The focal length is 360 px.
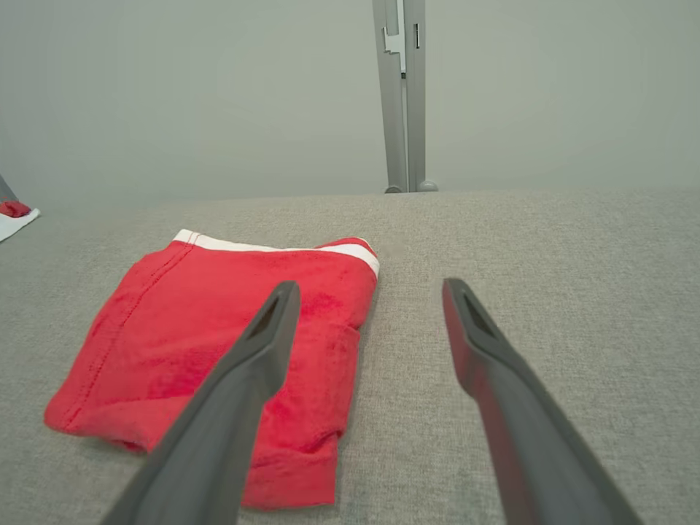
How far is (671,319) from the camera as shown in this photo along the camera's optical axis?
215mm

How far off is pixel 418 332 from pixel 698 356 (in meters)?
0.157

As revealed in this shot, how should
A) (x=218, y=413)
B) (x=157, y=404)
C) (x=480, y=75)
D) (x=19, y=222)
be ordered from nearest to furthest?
1. (x=218, y=413)
2. (x=157, y=404)
3. (x=19, y=222)
4. (x=480, y=75)

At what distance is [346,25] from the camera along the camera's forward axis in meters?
0.556

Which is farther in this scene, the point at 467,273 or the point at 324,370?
the point at 467,273

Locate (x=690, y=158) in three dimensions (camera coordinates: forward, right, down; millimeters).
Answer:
(570, 570, -174)

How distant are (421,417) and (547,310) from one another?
113 millimetres

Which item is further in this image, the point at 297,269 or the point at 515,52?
the point at 515,52

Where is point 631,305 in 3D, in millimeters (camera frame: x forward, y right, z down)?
(227, 183, 28)

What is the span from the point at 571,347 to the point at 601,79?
53.2 cm

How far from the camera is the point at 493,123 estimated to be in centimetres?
60.7

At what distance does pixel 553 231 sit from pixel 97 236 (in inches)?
18.53

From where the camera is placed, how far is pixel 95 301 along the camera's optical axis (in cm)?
30.0

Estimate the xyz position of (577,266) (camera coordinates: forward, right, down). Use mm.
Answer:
(263, 169, 3)

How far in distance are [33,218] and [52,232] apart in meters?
0.108

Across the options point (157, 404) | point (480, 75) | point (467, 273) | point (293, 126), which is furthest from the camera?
point (293, 126)

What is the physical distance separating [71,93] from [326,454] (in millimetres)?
893

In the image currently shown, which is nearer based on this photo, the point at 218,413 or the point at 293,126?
the point at 218,413

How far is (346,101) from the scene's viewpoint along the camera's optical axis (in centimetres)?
62.6

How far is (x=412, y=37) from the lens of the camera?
55.7cm

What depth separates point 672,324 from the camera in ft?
0.694

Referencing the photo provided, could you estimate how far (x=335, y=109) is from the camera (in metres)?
0.638

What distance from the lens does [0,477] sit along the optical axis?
0.631 feet
